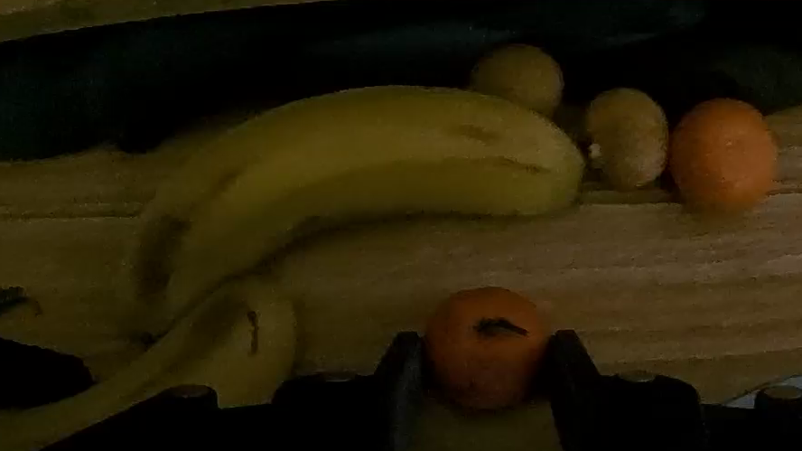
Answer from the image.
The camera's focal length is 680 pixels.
Consider two statements: the small tangerine at (489, 348) is to the right of the held banana at (227, 352), and the small tangerine at (489, 348) is to the left of the held banana at (227, 352). Which statement fails, the first claim or the second claim?
[a] the second claim
[b] the first claim
[a] the second claim
Wiping the photo from its right edge toward its left edge, which gets reached sooner, the orange at (723, 154) or the small tangerine at (489, 348)?
[a] the small tangerine
[b] the orange
[b] the orange
Where would the held banana at (227, 352) land, bottom or top, once the image is given a quarter-turn counterclockwise?
[a] top
[b] bottom
[b] bottom
